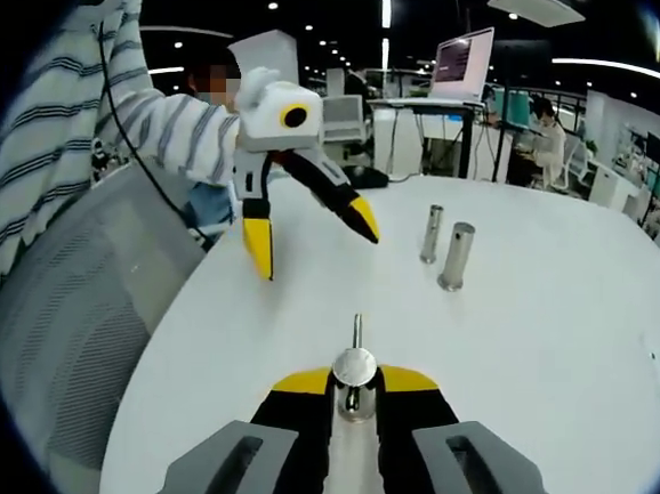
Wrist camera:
How far back from the lens is the upright metal pin seen at (356,367)? No need to be exact. Tell me briefly. -> I'd estimate 98 millimeters.
Measure the straight-line distance from the surface at (335,293) to the upright metal pin seen at (356,367). No need to be exact. Tell me briefly. -> 125 millimeters
Could you estimate how much farther the surface at (529,236) is from the camera than the surface at (257,193)? No need to be exact. Tell me briefly. -> The surface at (529,236) is 69 millimeters farther back.
need distance the surface at (461,103) to the surface at (529,236)
No need to be exact. Tell me briefly. -> Around 376 millimeters, point to point.
closest to cam between the surface at (522,153) and the surface at (335,293)? Tell me briefly. -> The surface at (335,293) is nearer.
What distance separates the surface at (461,103) from the camera? No need to be exact. Tell me briefly. -> The depth is 442 millimeters.
The surface at (294,290) — depth? No need to be exact. Tell me briefly. -> The surface at (294,290) sits about 230 millimeters away.
